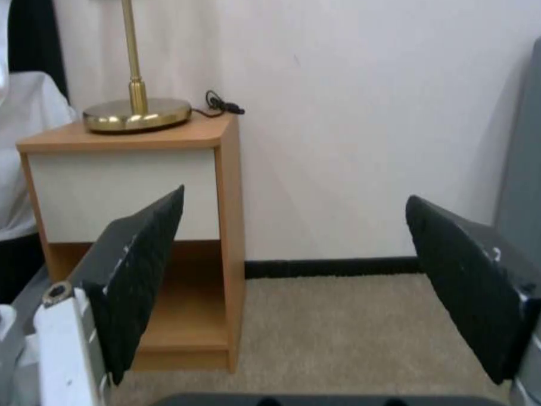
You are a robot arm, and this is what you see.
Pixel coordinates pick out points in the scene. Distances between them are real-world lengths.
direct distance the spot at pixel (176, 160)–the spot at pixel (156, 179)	2.1 in
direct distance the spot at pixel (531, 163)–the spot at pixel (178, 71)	40.4 in
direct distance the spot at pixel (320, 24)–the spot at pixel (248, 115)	11.1 in
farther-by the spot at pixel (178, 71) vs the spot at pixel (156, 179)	11.0 in
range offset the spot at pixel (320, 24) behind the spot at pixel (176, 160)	9.9 in
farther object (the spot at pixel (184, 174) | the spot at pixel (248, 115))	the spot at pixel (248, 115)
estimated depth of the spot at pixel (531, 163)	31.7 in
